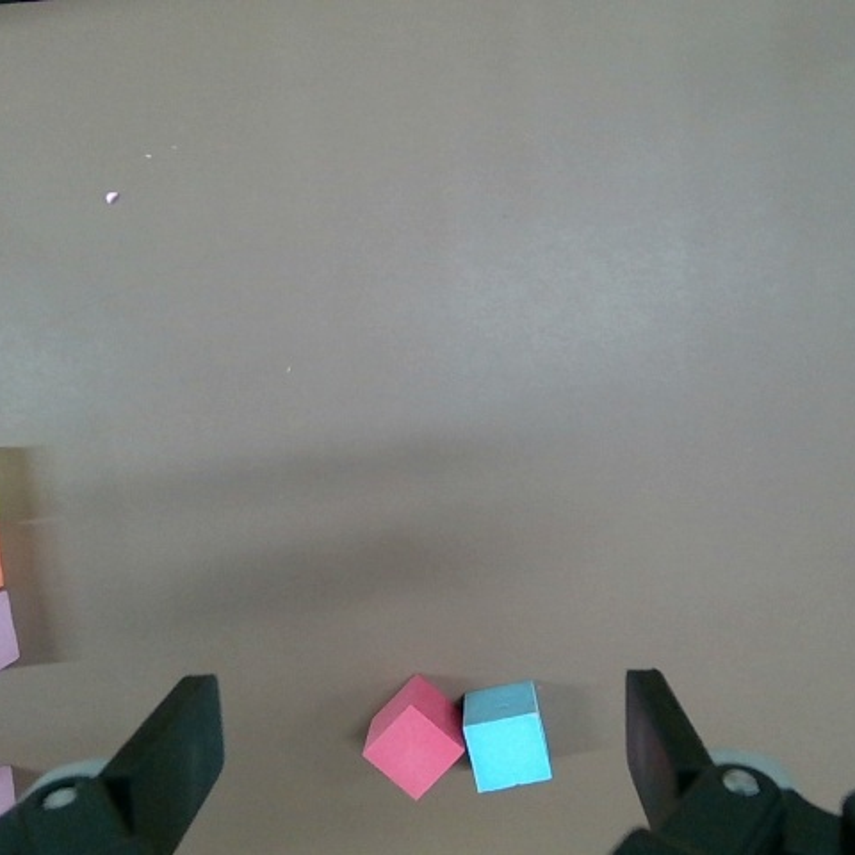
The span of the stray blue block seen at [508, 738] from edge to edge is 6.5 centimetres.
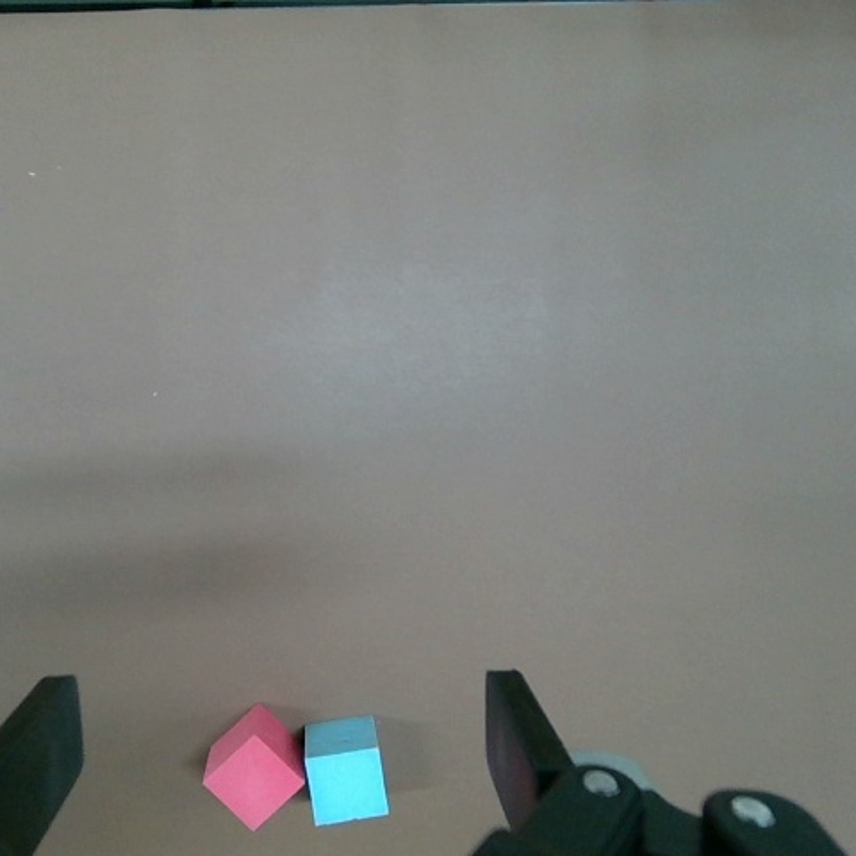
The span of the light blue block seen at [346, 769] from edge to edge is 6.1 centimetres.
